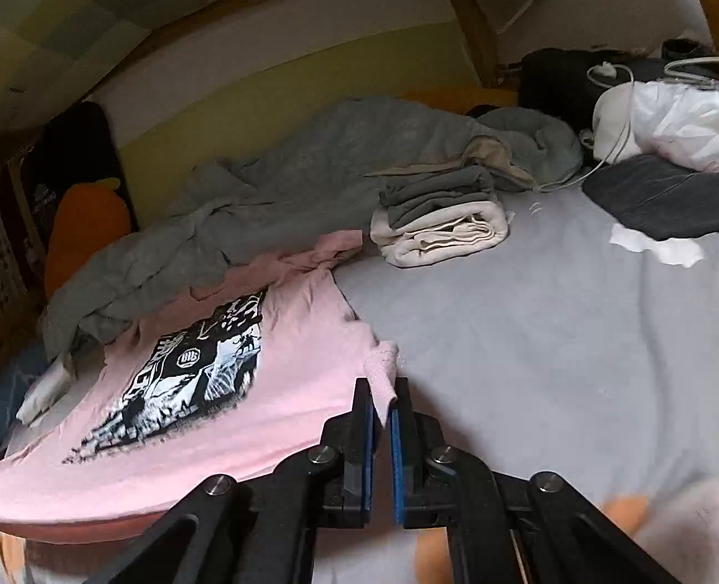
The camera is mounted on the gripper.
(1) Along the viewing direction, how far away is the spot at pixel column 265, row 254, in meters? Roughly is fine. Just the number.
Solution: 0.60
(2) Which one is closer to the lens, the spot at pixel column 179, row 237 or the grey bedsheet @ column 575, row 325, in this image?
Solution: grey bedsheet @ column 575, row 325
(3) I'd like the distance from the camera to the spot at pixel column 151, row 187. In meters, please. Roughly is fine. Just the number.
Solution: 1.06
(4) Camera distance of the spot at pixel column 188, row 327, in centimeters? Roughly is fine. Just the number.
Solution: 53
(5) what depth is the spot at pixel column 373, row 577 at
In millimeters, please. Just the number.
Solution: 125
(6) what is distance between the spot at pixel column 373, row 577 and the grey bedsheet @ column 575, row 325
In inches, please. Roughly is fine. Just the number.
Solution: 9
